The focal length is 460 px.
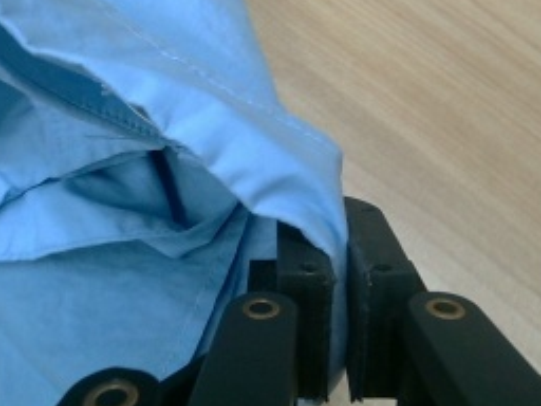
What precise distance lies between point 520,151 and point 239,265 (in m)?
0.12

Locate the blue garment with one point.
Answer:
(47, 163)

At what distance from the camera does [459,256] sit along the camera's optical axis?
0.543 ft

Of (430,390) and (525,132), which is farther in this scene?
(525,132)

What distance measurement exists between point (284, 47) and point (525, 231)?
0.12 metres

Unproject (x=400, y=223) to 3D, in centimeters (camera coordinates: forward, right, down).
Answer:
(17.2, 4.9, 0.8)

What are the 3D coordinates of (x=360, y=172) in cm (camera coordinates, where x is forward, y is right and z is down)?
(17.9, 3.5, -1.2)

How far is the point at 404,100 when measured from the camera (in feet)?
0.62

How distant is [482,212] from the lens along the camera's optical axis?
0.17 m

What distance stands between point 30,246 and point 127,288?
0.04 m

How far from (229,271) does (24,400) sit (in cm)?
8.2

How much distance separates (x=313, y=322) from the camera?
3.11 inches

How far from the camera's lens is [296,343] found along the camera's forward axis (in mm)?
67

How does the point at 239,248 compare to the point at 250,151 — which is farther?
the point at 239,248

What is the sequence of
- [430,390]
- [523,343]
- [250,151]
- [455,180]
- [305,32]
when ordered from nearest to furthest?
[430,390] → [250,151] → [523,343] → [455,180] → [305,32]

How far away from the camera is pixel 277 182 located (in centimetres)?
9.1

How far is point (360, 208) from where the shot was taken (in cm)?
10.7

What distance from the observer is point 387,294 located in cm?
7.7
